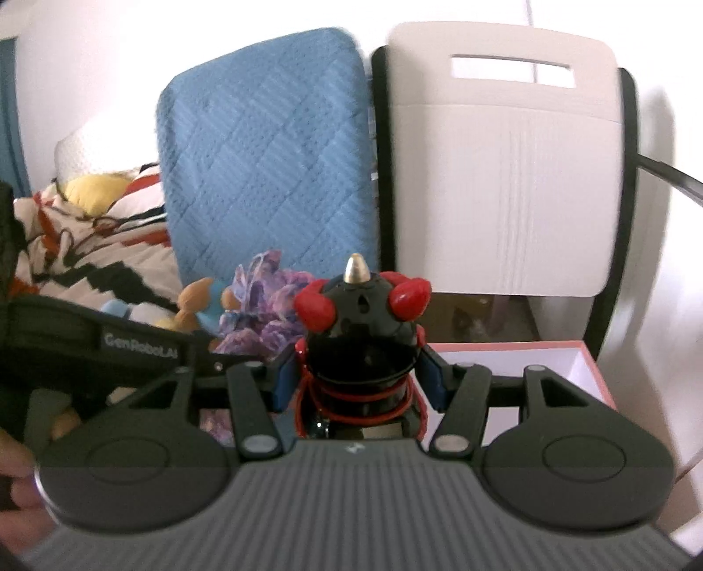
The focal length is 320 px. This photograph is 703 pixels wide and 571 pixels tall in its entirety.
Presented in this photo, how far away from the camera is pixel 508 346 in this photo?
0.403m

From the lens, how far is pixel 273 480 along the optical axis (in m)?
0.048

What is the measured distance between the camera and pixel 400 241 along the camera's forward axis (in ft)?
1.311

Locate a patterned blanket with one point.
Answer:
(88,254)

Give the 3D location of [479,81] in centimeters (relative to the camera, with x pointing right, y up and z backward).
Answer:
(13.5, 21.0, -29.3)

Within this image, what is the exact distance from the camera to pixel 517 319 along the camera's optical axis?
993 mm

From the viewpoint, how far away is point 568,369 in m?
0.395

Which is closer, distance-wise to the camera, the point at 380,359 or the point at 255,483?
the point at 255,483

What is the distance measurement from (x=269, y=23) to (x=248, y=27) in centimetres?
8.7

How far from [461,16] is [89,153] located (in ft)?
5.972

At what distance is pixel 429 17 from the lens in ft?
2.647

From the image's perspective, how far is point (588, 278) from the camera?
0.351 meters

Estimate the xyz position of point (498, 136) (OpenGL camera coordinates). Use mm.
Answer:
(159, 154, -318)

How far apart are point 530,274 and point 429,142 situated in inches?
8.05

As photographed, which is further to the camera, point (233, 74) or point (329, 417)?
point (233, 74)

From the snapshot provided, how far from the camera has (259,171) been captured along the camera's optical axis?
1.286ft

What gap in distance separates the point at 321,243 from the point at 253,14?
1079 millimetres
